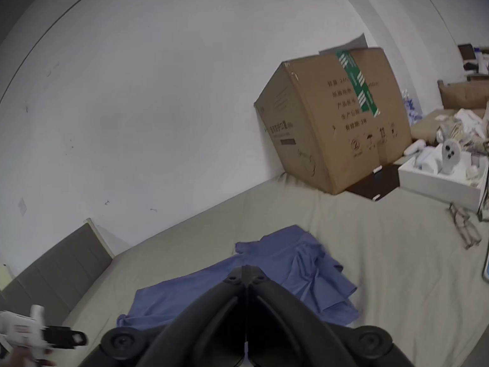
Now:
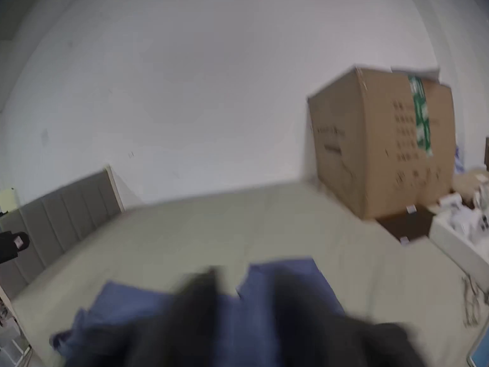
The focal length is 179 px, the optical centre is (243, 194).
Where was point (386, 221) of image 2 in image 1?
[354, 187]
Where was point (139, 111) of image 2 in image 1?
[104, 159]
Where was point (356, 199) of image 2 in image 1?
[321, 178]
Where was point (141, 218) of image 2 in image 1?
[132, 259]
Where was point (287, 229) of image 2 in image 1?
[265, 226]
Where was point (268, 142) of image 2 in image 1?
[229, 155]
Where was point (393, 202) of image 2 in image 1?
[356, 169]
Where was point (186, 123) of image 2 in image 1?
[150, 158]
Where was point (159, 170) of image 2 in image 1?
[137, 209]
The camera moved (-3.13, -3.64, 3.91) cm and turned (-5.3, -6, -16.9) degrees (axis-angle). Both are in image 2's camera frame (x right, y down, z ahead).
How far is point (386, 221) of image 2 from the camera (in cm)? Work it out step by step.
Same point in image 1: (354, 187)
Lens distortion: too large to triangulate
Depth ≈ 48.7 cm
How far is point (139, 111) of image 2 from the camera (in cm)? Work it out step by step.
Same point in image 1: (104, 159)
Lens distortion: too large to triangulate
Depth ≈ 103.3 cm
